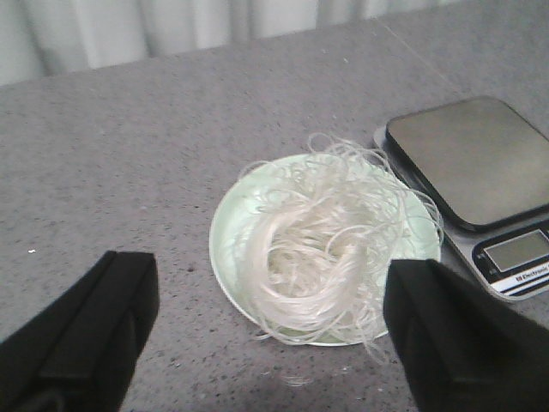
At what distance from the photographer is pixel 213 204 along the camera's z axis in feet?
1.282

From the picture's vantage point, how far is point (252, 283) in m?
0.288

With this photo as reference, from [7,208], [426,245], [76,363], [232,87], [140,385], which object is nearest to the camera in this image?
[76,363]

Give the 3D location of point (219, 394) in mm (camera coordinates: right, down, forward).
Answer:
(-37, 139, 283)

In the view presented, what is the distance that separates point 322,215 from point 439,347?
215 mm

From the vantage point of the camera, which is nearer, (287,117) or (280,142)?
(280,142)

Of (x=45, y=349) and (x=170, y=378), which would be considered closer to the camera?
(x=45, y=349)

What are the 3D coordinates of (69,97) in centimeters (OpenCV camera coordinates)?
(-24.5, -10.6, 50.3)

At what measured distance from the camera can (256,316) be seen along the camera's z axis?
297 mm

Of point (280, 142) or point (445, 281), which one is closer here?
point (445, 281)

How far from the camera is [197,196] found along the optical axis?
0.397 metres

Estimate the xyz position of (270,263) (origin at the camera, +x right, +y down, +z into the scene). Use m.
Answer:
(-0.003, 0.052, 0.286)

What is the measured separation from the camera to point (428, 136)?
0.395 metres

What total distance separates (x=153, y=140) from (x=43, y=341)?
0.396 meters

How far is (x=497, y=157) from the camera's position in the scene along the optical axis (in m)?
0.378

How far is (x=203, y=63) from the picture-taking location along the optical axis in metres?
0.552

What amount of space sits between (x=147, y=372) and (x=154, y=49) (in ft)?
1.435

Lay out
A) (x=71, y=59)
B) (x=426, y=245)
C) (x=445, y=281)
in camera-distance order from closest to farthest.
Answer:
(x=445, y=281), (x=426, y=245), (x=71, y=59)

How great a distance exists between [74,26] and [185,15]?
0.453 feet

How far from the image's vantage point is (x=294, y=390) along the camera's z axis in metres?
0.284

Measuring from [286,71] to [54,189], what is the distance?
30.0 centimetres

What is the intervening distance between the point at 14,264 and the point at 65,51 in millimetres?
323

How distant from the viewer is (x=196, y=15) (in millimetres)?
555
